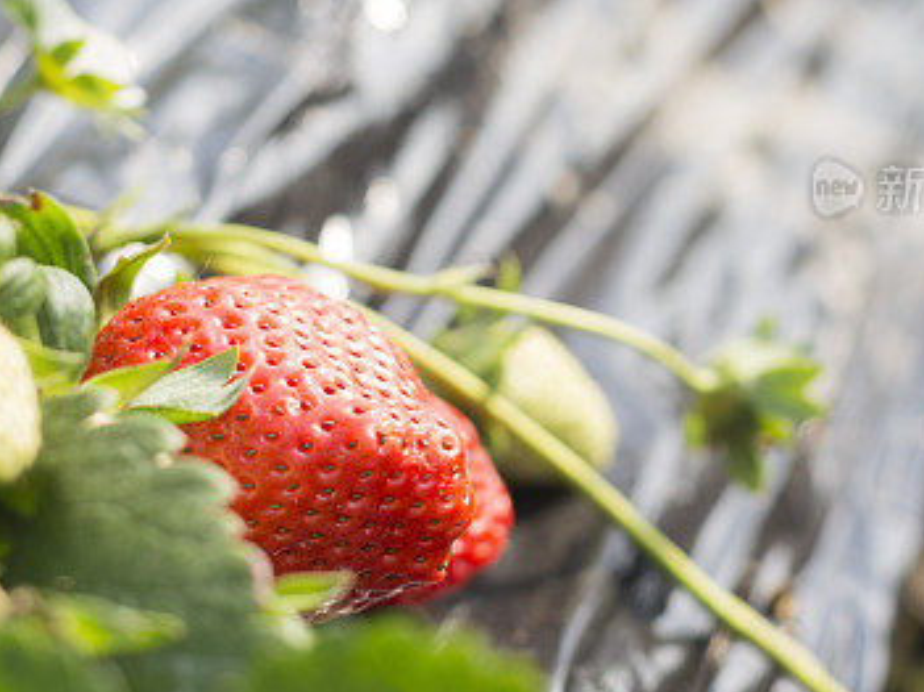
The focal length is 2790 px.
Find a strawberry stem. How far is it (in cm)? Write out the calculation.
Position in the image: (404, 282)
Opposite edges: (103, 230), (709, 377)
Apparent size = sqrt((709 - 103)**2 + (377 - 230)**2) = 624 px
Real size ~ 6.3 cm
Depth = focal length * real size / apparent size = 2790 * 6.3 / 624 = 28.2 cm
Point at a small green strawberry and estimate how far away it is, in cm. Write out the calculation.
Position in the image: (535, 393)
Opposite edges: (469, 319), (604, 469)
Apparent size = sqrt((604 - 469)**2 + (469 - 319)**2) = 202 px
Real size ~ 2.2 cm
Depth = focal length * real size / apparent size = 2790 * 2.2 / 202 = 30.4 cm
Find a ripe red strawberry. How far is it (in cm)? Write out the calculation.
Position in the image: (314, 430)
Opposite edges: (175, 285), (443, 569)
Apparent size = sqrt((443 - 175)**2 + (569 - 285)**2) = 390 px
Real size ~ 3.6 cm
Depth = focal length * real size / apparent size = 2790 * 3.6 / 390 = 25.8 cm
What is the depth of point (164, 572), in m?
0.218
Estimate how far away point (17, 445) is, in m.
0.222
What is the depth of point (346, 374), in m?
0.261
